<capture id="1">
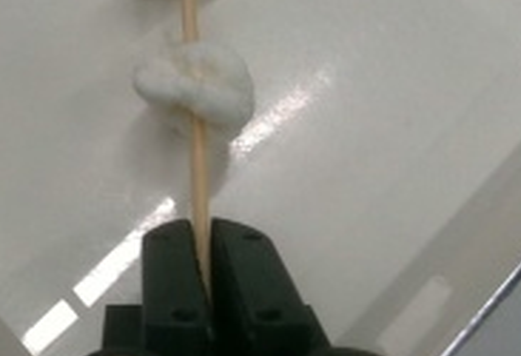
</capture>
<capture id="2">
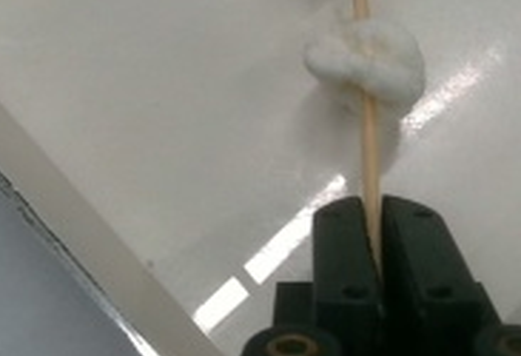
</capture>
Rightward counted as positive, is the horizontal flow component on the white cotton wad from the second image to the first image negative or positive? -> negative
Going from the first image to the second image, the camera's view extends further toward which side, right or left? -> left
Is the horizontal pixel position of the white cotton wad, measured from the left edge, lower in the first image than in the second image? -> yes
